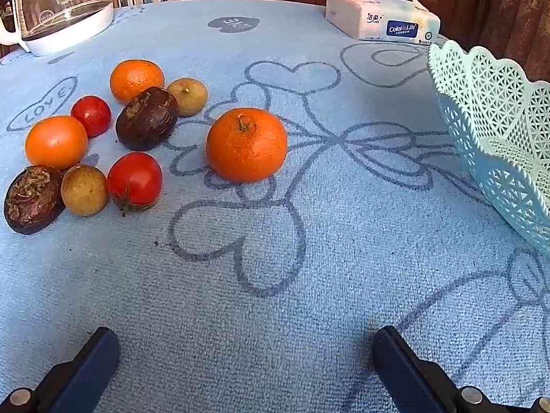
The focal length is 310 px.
Q1. If the photo were rotated a quarter turn counterclockwise, would the red tomato @ (134, 176) end up nearer the bottom or top?
A1. bottom

Q2. Moving sideways at a steady speed, the red tomato @ (134, 176) would exit the picture slowest by heading which way, right or left?
A2. right

Q3. To tow the tissue box @ (366, 18) further from the centre of the photo, which side of it should the rope be tied to, left or right?
A3. right

